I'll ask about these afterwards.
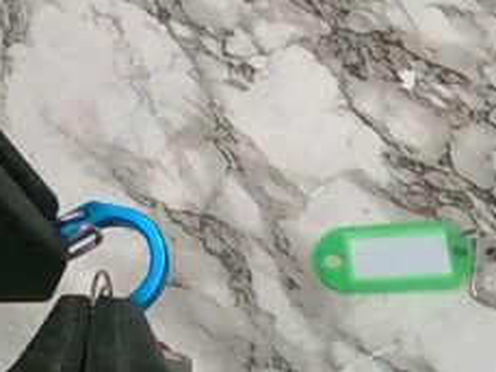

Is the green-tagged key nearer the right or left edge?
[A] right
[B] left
A
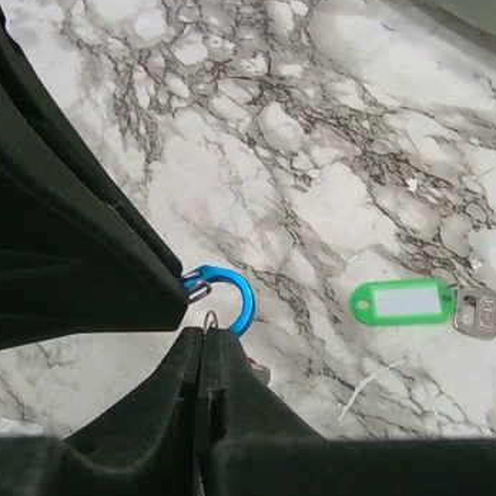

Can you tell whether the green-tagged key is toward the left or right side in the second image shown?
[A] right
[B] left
A
